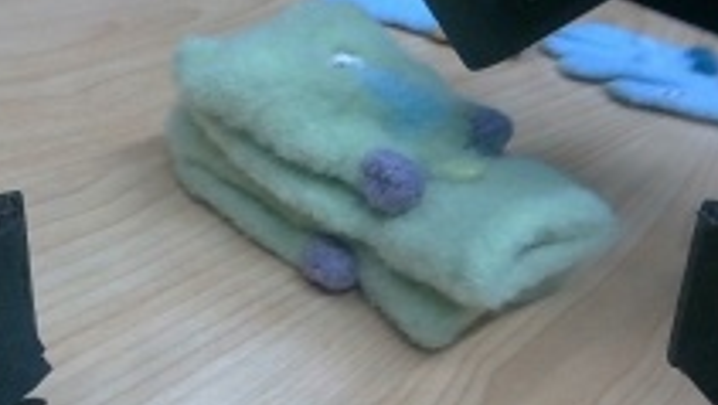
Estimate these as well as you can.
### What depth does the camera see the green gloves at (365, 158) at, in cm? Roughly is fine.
18 cm

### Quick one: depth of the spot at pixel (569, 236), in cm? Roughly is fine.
19 cm

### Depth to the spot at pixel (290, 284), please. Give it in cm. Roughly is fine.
19 cm

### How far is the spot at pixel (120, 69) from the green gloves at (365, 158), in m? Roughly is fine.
0.13 m

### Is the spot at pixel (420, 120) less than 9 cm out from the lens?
no

